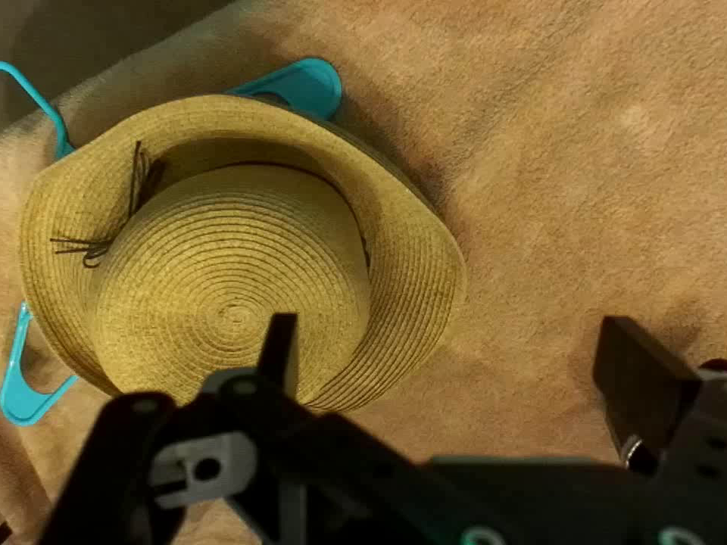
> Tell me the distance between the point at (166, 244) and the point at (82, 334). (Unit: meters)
0.187 m
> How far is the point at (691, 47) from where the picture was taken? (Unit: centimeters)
34.7 cm
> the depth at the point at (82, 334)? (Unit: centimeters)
43.7 cm
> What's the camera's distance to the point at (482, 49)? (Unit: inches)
14.5 in
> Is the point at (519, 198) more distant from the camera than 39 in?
No
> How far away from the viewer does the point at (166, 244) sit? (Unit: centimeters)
30.5 cm
